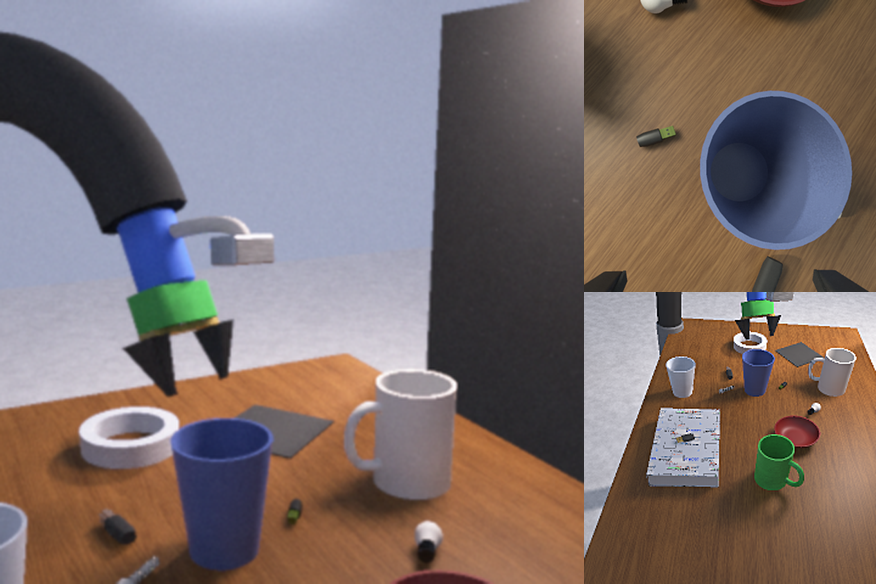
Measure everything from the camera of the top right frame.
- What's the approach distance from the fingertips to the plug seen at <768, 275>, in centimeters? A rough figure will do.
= 9
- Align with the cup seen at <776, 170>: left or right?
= right
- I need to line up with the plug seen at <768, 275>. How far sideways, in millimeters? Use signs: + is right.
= 39
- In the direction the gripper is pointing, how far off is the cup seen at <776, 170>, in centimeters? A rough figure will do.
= 12
